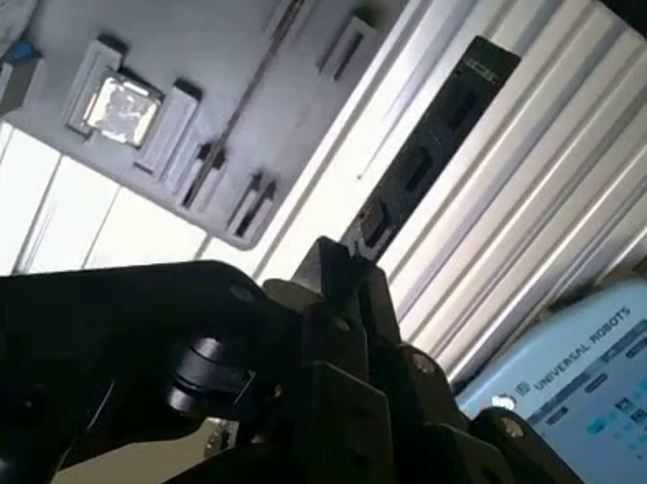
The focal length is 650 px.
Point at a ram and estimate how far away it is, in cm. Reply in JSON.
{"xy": [430, 148], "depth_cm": 13.5}
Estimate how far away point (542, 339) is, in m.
0.426
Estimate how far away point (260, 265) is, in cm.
43.5
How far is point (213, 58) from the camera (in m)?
0.365
